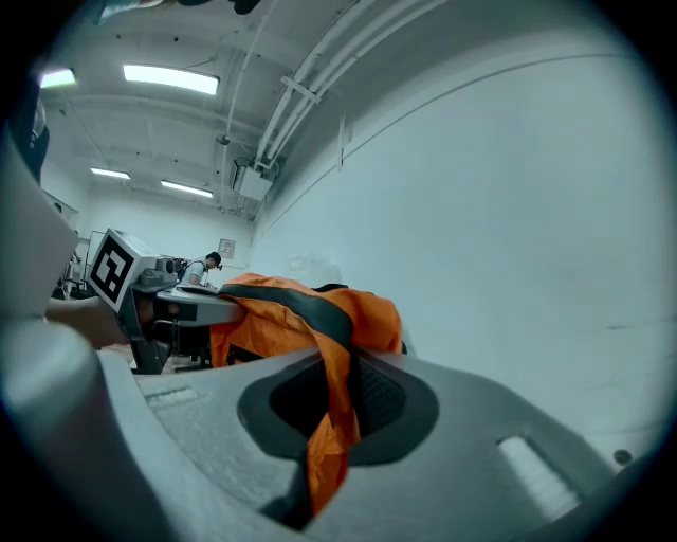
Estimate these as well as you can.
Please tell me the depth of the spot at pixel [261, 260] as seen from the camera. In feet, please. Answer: 9 feet
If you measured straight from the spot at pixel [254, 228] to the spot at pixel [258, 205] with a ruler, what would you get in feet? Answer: 2 feet
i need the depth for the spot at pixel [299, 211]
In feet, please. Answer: 5 feet
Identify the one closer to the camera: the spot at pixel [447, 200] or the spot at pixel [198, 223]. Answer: the spot at pixel [447, 200]
